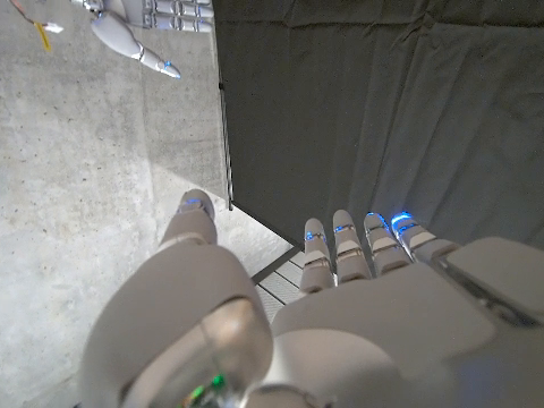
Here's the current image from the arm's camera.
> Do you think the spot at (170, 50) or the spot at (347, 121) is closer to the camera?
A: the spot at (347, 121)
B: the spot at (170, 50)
A
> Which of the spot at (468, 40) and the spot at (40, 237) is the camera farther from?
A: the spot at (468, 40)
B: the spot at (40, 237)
B
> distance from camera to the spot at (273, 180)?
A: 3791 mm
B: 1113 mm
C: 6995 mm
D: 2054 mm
B
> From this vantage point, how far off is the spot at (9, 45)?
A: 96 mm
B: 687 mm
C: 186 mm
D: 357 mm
B
